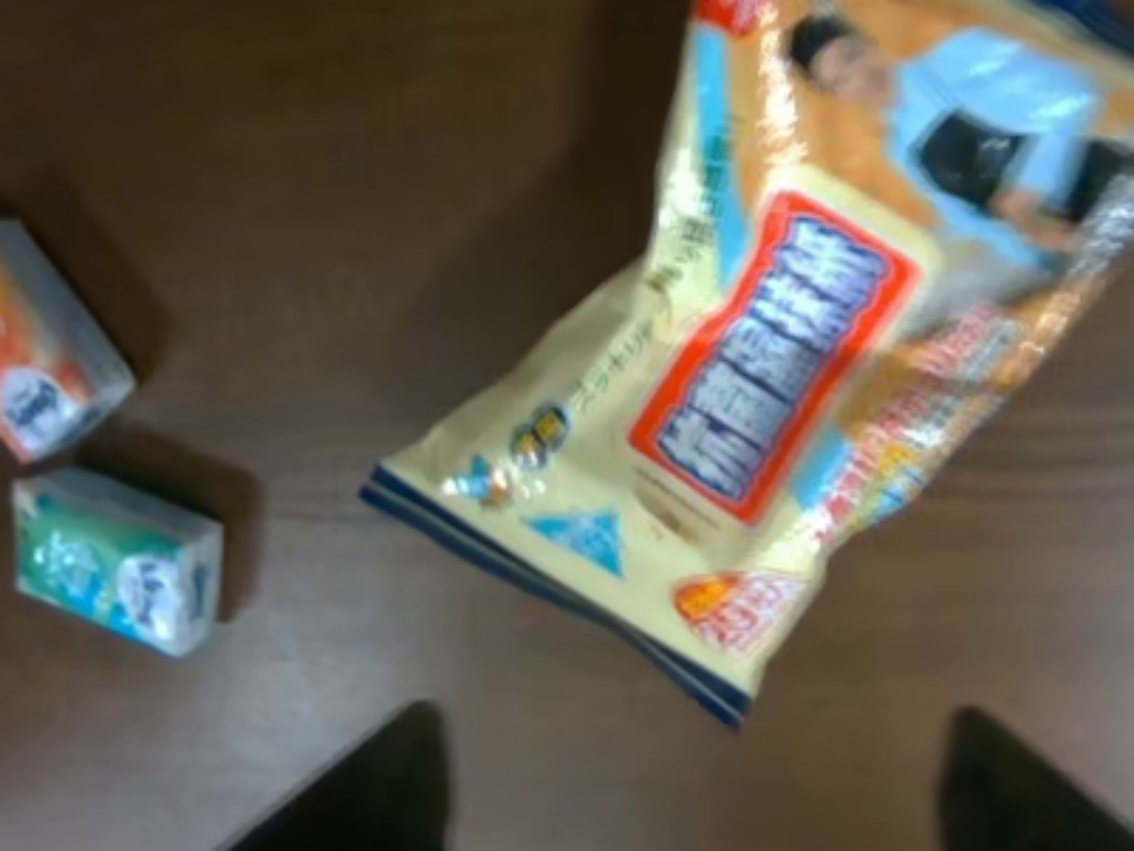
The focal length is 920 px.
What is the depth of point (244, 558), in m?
0.359
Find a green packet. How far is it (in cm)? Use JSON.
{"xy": [117, 555], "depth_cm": 33.6}
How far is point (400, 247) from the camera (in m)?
0.302
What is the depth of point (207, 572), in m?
0.355
